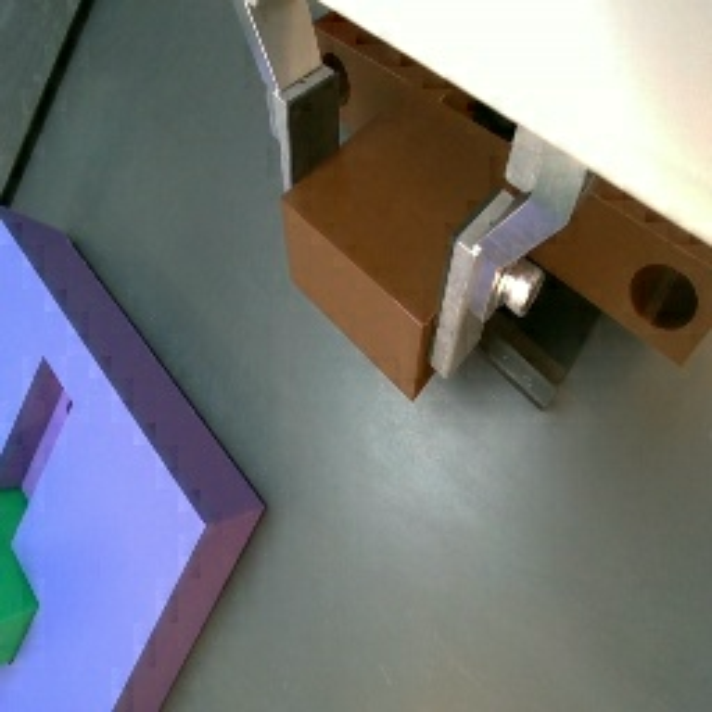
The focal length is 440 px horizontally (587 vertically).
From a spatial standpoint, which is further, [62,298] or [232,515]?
[62,298]

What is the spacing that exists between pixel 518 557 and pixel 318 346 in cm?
12.7

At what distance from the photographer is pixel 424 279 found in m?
0.139

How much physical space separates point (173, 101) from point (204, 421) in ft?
0.549

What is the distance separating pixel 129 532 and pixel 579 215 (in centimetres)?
22.5

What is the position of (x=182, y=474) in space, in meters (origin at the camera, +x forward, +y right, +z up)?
(0.210, -0.080, -0.042)

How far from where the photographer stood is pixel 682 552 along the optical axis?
17.4 centimetres

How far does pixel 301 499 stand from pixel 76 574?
11.9 cm

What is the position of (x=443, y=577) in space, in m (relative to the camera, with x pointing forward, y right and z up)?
(0.207, 0.046, -0.078)

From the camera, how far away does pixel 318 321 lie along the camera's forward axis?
0.243m

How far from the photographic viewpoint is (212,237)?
0.275 m

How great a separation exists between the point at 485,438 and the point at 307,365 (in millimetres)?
98

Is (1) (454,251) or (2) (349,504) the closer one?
(1) (454,251)

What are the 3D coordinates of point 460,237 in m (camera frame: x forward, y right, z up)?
(0.112, 0.029, 0.023)

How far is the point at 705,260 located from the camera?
0.140 meters

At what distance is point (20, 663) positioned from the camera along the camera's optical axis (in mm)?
233

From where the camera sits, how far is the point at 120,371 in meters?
0.238

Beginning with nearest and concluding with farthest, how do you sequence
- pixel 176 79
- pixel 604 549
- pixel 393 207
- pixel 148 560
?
pixel 393 207 → pixel 604 549 → pixel 148 560 → pixel 176 79

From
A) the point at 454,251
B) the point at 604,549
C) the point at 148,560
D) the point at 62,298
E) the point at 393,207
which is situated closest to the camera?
the point at 454,251

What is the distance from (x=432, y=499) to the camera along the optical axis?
21.2 cm

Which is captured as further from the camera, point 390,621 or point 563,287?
point 390,621

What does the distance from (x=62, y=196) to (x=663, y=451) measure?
403mm

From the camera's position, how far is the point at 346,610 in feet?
0.734
